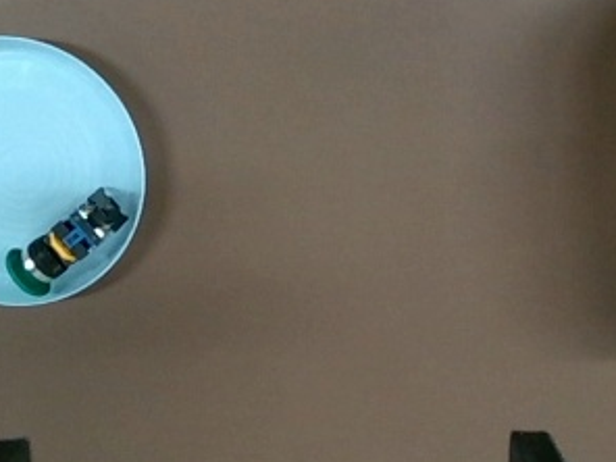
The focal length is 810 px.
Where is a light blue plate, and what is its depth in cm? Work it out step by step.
Location: (3, 130)
Edges: (10, 38), (10, 304)
Apparent span = 304 - 38 = 266 px
True span ≈ 18.3 cm
Depth = focal length · true span / apparent span = 810 · 18.3 / 266 = 55.7 cm
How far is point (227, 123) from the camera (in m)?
0.548
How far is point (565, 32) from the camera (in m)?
0.530
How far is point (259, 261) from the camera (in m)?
0.561
